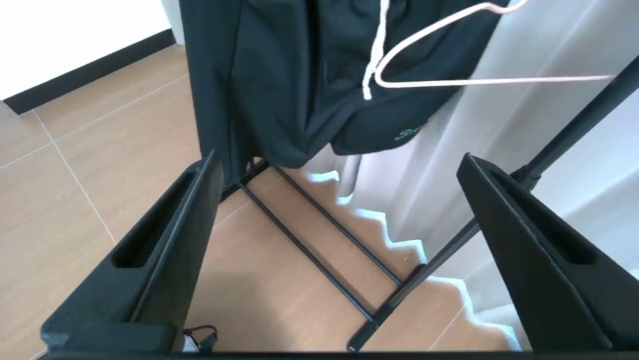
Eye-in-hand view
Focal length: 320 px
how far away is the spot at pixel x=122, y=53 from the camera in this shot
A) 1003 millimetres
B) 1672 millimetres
B
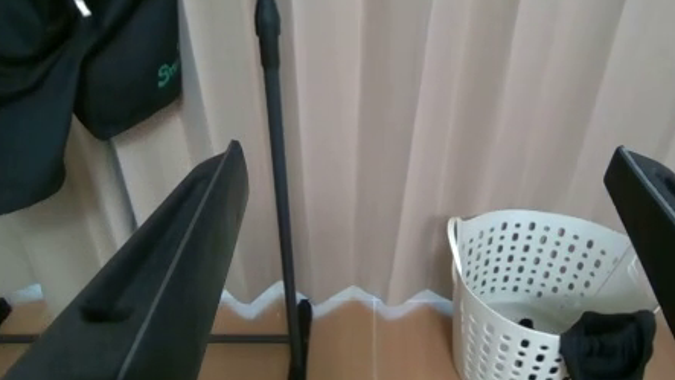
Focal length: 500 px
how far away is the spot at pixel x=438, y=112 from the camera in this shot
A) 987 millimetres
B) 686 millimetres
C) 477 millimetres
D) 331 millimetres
A
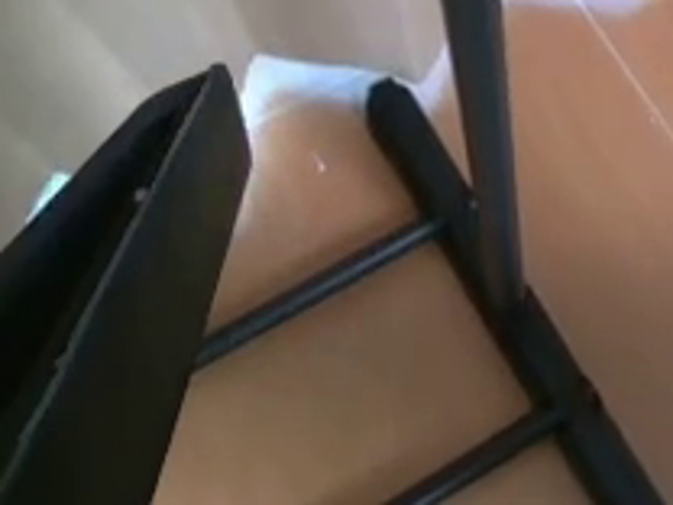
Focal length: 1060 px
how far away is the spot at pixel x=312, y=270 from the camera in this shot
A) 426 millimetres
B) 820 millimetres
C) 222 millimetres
B
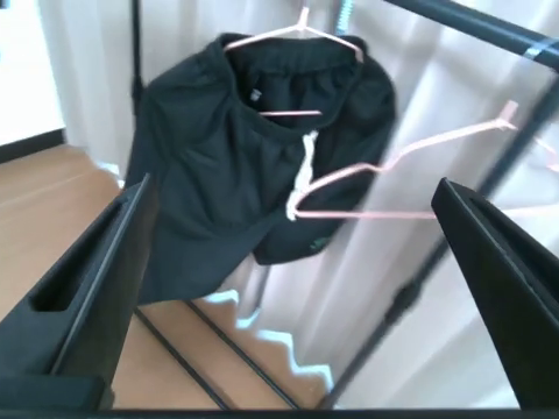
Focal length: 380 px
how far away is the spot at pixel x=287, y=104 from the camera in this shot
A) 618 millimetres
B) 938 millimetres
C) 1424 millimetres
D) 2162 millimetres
A
